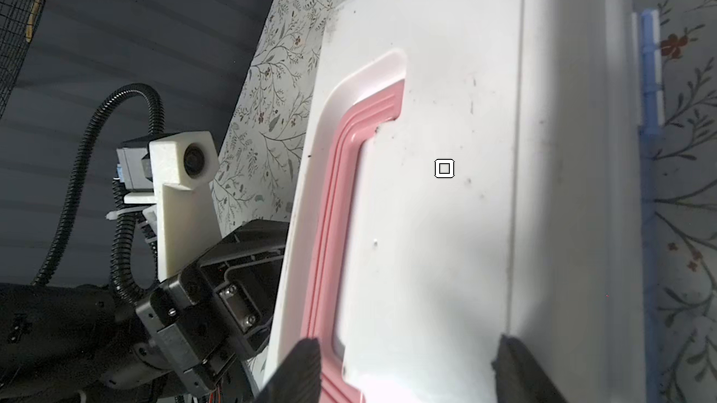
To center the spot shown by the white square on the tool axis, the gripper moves 1.3 centimeters right and 2.5 centimeters up.
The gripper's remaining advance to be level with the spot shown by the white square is 4.7 centimeters.
